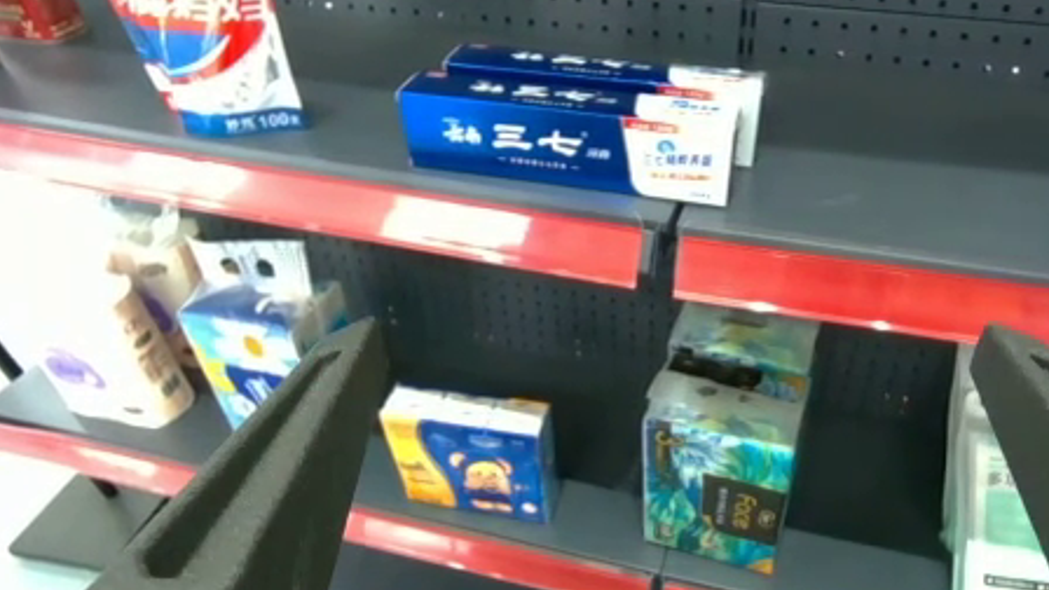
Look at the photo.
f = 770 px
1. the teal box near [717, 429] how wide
The teal box near [717, 429]: about 0.128 m.
